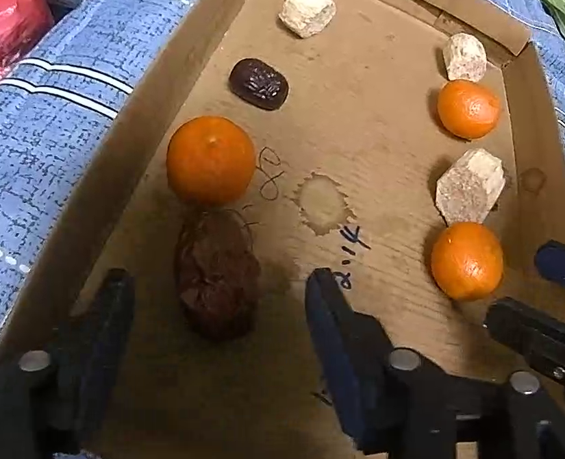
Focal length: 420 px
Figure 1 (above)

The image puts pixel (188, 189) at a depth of 14.6 cm.
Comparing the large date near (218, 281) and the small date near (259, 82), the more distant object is the small date.
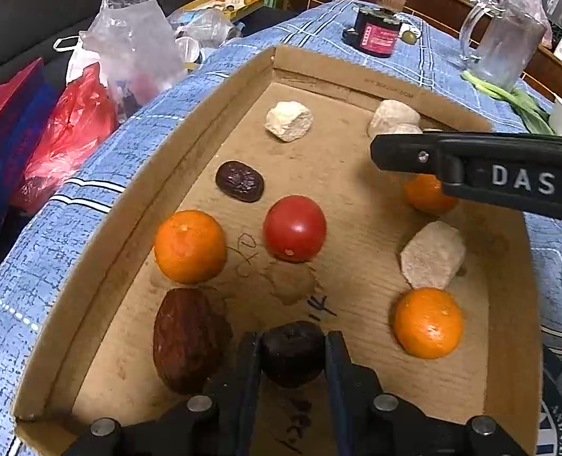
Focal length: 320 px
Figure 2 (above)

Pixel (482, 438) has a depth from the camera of 5.2 cm.
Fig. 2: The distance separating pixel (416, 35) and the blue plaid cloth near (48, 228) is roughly 57.2 cm.
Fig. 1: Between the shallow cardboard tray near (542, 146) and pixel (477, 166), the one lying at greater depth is the shallow cardboard tray near (542, 146).
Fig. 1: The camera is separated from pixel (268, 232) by 16.4 cm.
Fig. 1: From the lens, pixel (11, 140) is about 13.8 cm away.
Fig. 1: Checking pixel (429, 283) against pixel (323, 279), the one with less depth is pixel (323, 279).
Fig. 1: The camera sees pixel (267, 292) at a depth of 15.5 cm.
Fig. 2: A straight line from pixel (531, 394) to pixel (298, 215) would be 14.3 cm long.
